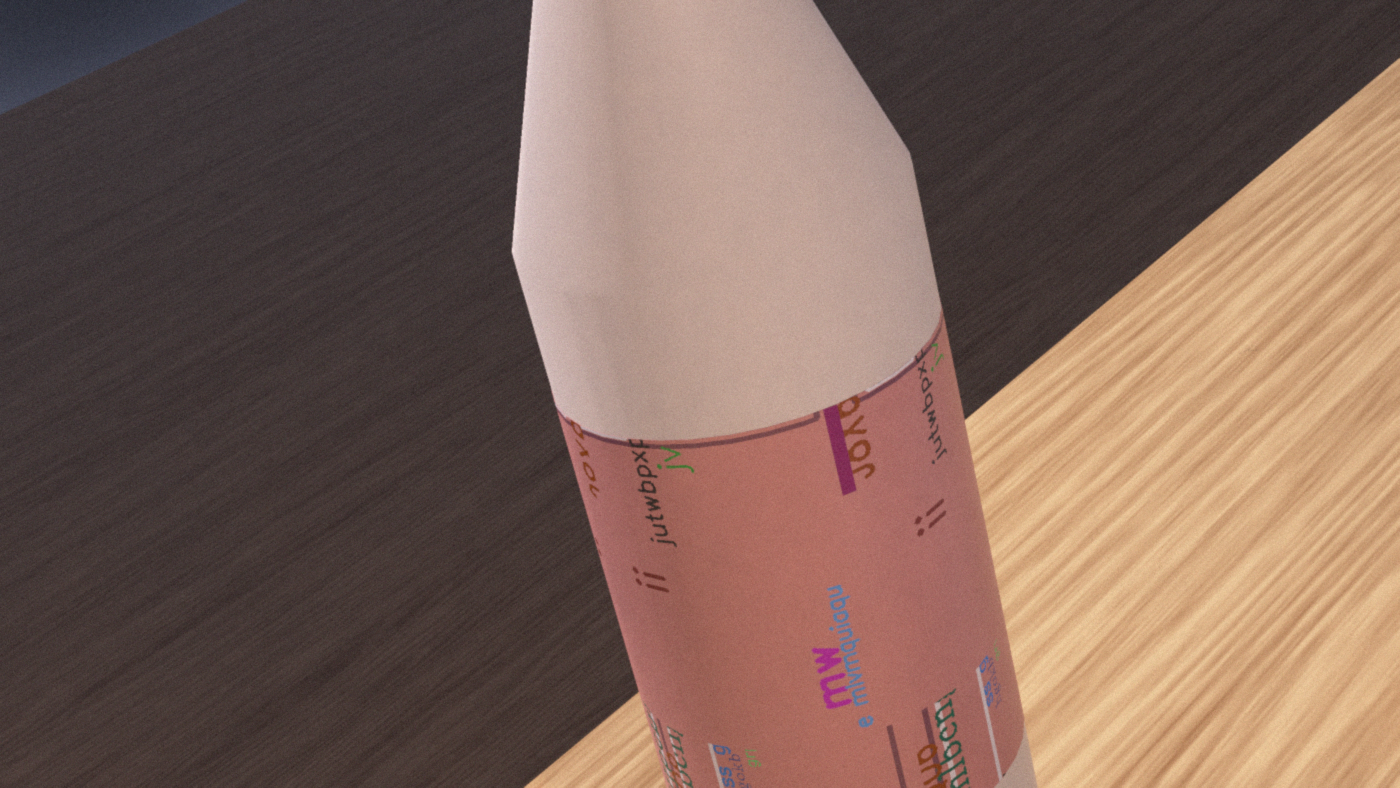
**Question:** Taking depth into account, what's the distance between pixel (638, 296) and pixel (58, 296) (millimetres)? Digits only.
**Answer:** 3587

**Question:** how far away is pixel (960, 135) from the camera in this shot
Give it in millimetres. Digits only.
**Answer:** 3409

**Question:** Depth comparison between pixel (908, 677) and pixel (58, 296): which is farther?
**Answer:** pixel (58, 296)

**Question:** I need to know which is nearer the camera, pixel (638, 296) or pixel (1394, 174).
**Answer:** pixel (638, 296)

